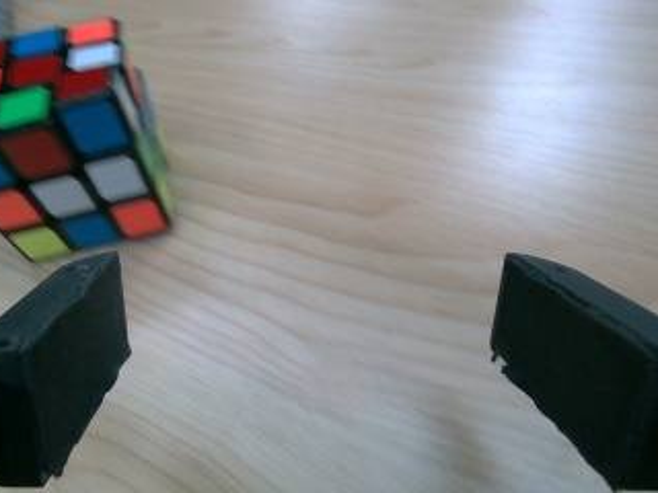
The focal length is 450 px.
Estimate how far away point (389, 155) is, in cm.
18.2
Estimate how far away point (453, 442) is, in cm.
11.4
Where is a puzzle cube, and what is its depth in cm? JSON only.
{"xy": [48, 140], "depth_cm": 12.9}
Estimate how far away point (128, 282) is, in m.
0.158
